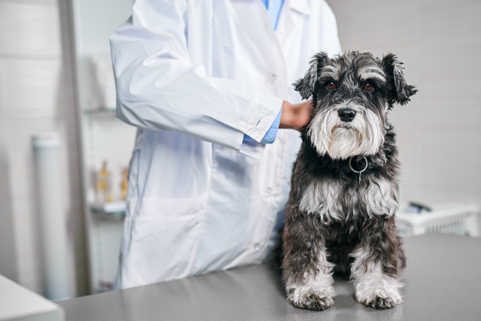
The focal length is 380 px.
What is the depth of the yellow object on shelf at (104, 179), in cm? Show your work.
Edge pixels: (104, 161), (106, 201)
True span ≈ 27.1 cm
Span in the image = √((106 - 104)² + (201 - 161)²) = 40 px
Distance = focal length · true span / span in the image = 380 · 27.1 / 40 = 257.4 cm
